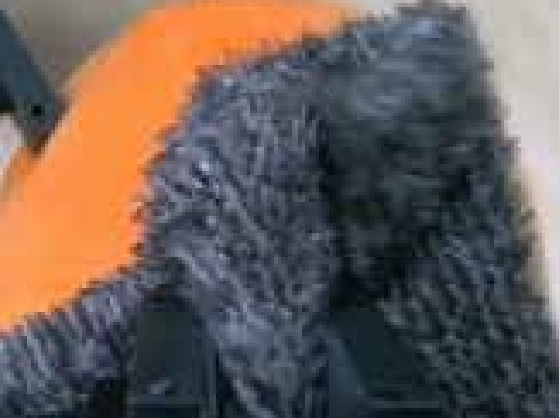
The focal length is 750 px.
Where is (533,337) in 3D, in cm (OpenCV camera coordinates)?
(3.1, 1.6, 9.5)

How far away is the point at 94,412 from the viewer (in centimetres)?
7.8

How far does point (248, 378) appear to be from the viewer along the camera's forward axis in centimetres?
8.1

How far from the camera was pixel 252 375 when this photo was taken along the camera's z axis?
3.18 inches

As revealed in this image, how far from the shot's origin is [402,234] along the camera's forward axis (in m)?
0.093

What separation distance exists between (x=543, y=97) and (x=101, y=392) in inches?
8.58

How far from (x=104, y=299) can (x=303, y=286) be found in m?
0.025

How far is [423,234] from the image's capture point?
0.094 metres

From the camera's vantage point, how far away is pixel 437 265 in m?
0.095

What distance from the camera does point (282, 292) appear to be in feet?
0.276

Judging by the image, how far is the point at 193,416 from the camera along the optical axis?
0.069 m

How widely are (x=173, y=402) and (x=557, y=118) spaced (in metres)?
0.217

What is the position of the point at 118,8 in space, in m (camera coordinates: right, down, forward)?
(-0.069, -0.085, 0.320)

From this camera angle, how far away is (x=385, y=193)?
0.295 ft

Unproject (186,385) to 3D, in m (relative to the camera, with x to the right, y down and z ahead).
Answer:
(-0.009, 0.017, 0.072)
